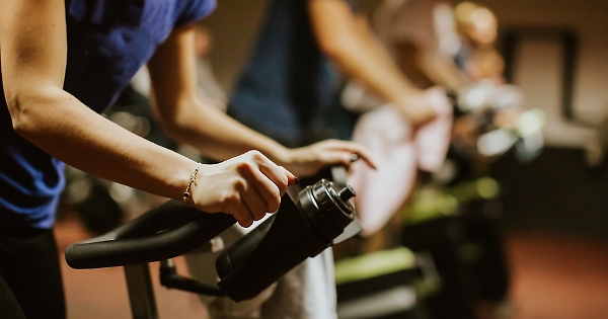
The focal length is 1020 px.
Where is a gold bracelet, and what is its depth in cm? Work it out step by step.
Position in the image: (191, 184)
Edge pixels: (184, 202), (199, 163)
Size in pixels = sqrt((199 - 184)^2 + (202 - 163)^2) = 42 px
Physical size ≈ 4.9 cm
Distance from the camera = focal length * physical size / size in pixels = 1020 * 4.9 / 42 = 119.0 cm
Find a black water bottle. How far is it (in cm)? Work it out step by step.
Position in the image: (285, 239)
Edge pixels: (221, 289), (352, 188)
Size in pixels = sqrt((352 - 221)^2 + (289 - 188)^2) = 165 px
Physical size ≈ 21.6 cm
Distance from the camera = focal length * physical size / size in pixels = 1020 * 21.6 / 165 = 133.5 cm
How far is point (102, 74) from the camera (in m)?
1.45
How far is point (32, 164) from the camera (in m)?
1.49
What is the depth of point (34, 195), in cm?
150.5
